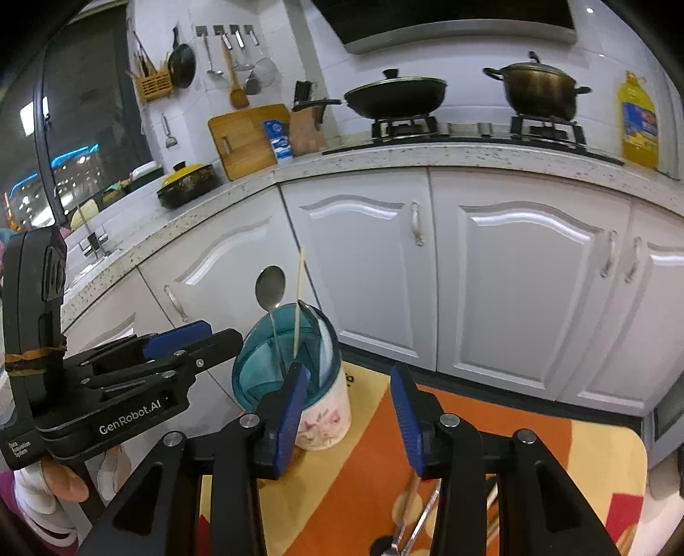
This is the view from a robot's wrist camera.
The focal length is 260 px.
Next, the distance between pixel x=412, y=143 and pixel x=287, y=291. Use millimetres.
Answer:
About 586 millimeters
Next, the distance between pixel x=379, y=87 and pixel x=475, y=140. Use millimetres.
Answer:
About 307 millimeters
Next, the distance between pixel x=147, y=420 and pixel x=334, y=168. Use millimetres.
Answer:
About 610 millimeters
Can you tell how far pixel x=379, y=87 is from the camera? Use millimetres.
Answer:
About 515 millimeters
